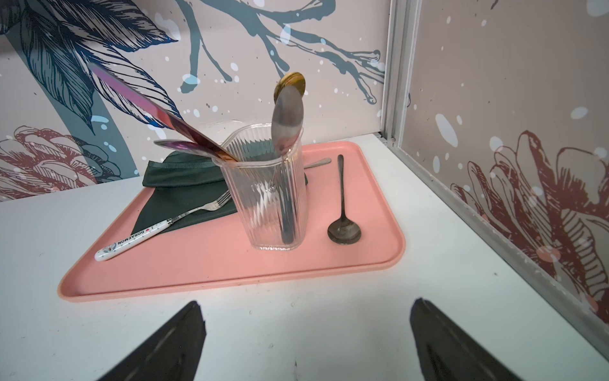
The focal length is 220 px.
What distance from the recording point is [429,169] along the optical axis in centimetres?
42.3

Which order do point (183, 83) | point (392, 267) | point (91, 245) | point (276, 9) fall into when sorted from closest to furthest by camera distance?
point (392, 267) → point (91, 245) → point (276, 9) → point (183, 83)

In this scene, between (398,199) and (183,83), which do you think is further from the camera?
(183,83)

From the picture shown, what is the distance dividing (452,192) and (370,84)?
0.906ft

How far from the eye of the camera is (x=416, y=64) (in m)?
0.402

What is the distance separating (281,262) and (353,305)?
8.5 cm

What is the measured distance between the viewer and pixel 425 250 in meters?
0.234

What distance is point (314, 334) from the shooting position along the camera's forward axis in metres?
0.186

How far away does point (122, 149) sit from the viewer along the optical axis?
1.509 feet

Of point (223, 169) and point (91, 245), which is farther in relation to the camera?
point (91, 245)

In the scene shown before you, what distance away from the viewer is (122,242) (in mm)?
275

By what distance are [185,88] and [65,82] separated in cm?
19.8

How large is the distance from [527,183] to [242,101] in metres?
0.478

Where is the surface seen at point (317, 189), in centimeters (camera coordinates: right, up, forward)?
(2.0, 0.1, 33.4)

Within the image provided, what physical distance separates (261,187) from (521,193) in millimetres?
310

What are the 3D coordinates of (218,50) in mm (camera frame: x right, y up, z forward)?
(-162, 248, 410)

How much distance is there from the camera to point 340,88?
480 mm

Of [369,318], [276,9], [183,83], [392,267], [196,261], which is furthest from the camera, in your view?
[183,83]

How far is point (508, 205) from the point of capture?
0.916 ft

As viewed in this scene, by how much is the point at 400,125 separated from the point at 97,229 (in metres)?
0.579

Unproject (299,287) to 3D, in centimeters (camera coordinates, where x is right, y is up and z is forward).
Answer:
(-0.5, -9.1, 21.9)

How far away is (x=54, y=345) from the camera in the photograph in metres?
0.203

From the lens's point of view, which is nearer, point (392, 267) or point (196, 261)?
point (392, 267)
